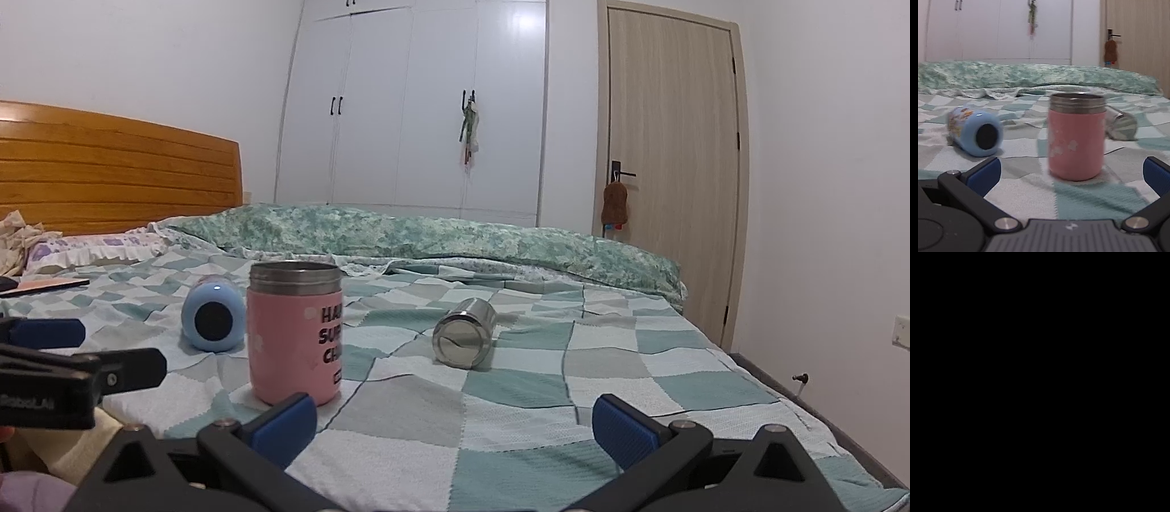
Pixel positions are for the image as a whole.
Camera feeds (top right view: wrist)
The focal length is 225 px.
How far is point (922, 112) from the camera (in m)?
0.67
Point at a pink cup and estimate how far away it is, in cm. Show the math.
Location: (1075, 138)
Opposite edges: (1047, 135), (1104, 137)
Apparent span = √((1104 - 1047)² + (137 - 135)²) = 57 px
True span ≈ 7.7 cm
Distance from the camera = focal length × true span / apparent span = 225 × 7.7 / 57 = 30.4 cm
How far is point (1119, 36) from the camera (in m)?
2.29
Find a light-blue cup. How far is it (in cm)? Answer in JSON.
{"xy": [975, 131], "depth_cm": 34.0}
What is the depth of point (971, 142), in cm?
33.7
